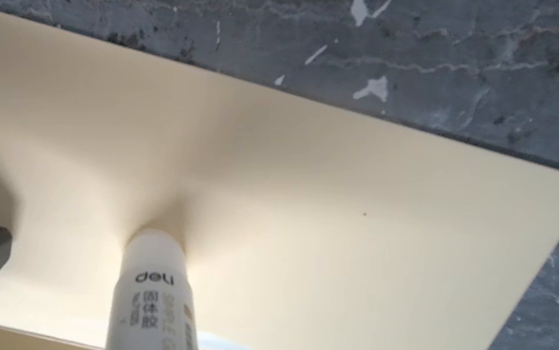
- How much distance separates the camera from the glue stick near (x=151, y=312)? Roughly is fine.
- 98 millimeters
- Which is the closer of the two, point (x=340, y=67) or point (x=154, y=272)?
- point (x=154, y=272)
- Quick one: depth of point (x=14, y=105)? Roughly is fine.
- 108 millimeters
- Is it more than 300 millimeters from the camera to point (x=138, y=269)?
- nope
- Point (x=167, y=65) closer than 50 millimeters to the lens?
- nope
